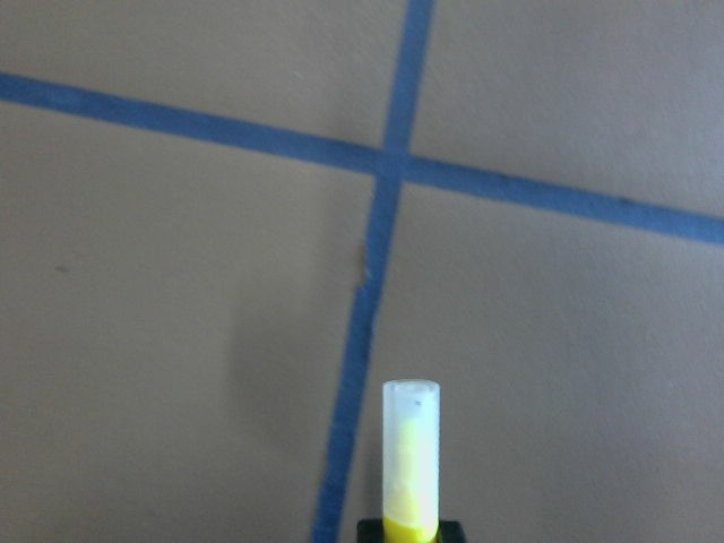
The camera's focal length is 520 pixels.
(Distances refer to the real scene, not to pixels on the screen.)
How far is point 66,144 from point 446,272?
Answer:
~14.7 cm
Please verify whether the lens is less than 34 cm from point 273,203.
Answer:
Yes
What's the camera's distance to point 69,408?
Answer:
~18.7 cm
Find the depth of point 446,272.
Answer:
~19.4 cm
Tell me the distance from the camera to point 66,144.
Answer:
~19.1 cm
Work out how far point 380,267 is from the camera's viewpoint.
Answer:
~19.3 cm
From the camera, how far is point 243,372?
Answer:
~19.0 cm
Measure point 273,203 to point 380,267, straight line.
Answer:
~4.6 cm
